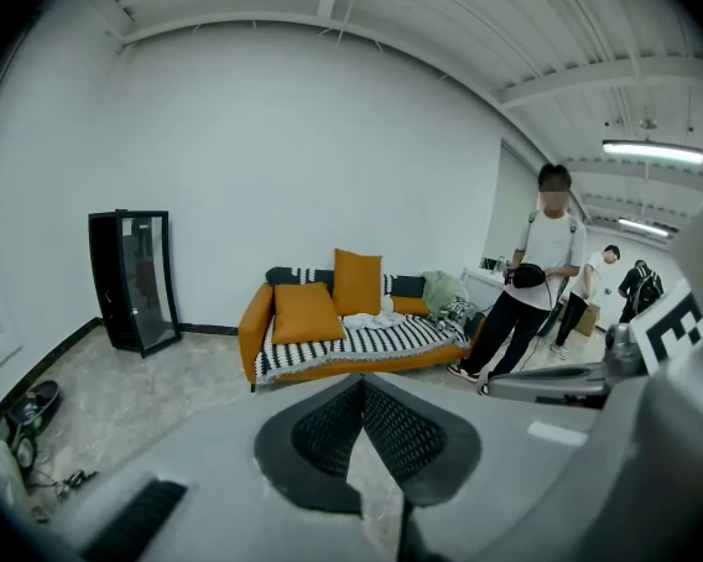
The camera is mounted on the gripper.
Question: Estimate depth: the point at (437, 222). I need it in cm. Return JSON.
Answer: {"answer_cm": 167.7}

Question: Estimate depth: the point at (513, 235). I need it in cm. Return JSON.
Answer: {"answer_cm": 217.8}

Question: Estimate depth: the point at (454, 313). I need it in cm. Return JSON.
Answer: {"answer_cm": 146.1}

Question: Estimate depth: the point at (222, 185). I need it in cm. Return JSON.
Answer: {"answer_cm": 114.2}

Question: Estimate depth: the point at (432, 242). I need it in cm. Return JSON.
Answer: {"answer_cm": 173.0}

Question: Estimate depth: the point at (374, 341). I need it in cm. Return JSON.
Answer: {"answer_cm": 114.3}

